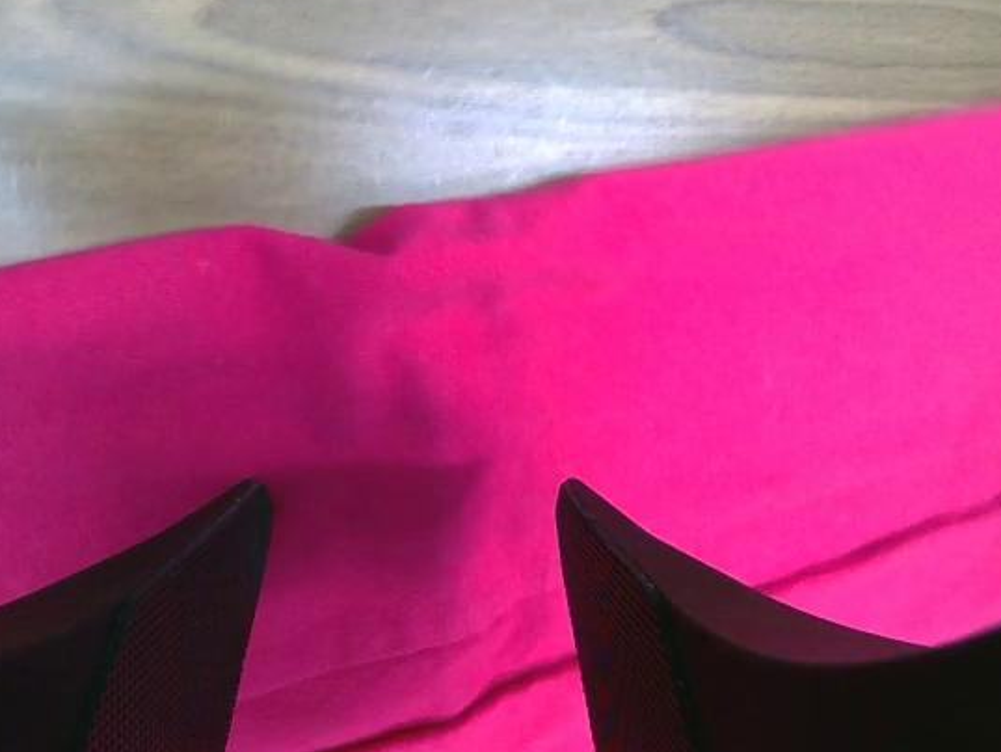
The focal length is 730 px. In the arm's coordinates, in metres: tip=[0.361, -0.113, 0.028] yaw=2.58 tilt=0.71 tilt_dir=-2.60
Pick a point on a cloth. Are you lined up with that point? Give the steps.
Cloth: pixel (765, 343)
Spot straight below the gripper: (397, 484)
Offset right in the image ≈ 0.098 m
Offset up in the image ≈ 0.024 m
Image right, in the arm's axes = (cos(yaw), sin(yaw)) = (cos(2.58), sin(2.58)) = (-0.846, 0.533)
Image up, in the arm's axes = (-sin(yaw), cos(yaw)) = (-0.533, -0.846)
Move = offset right × image right + offset up × image up = 0.098 × (-0.846, 0.533) + 0.024 × (-0.533, -0.846) = (-0.096, 0.032) m
Goal = tip + move = (0.361, -0.113) + (-0.096, 0.032) = (0.265, -0.081) m
Length of the move = √((-0.096)² + 0.032²) = 0.101 m
Lined up (within 0.02 m)? 0.101 ≥ 0.02, so no
